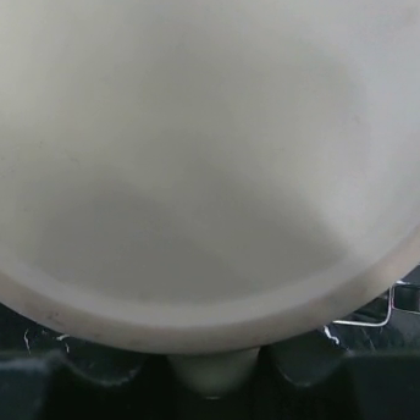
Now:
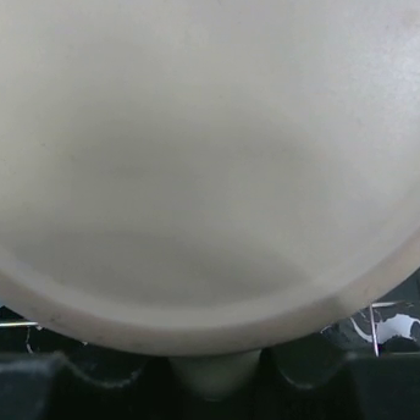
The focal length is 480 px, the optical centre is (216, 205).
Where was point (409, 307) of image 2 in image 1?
hidden
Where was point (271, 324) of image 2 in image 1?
moved
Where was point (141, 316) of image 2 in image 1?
moved
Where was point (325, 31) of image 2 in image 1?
out of view
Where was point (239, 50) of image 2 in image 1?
out of view
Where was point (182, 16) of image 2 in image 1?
out of view
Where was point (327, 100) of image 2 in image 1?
out of view
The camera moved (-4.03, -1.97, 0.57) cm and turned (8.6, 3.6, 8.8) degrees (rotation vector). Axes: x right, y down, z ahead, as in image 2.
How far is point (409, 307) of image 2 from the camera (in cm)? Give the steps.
In image 1: hidden, so can't triangulate
Depth by eye ≈ 25.7 cm
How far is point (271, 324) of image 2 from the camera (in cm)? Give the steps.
In image 1: it moved, so can't triangulate
Depth by eye ≈ 7.7 cm
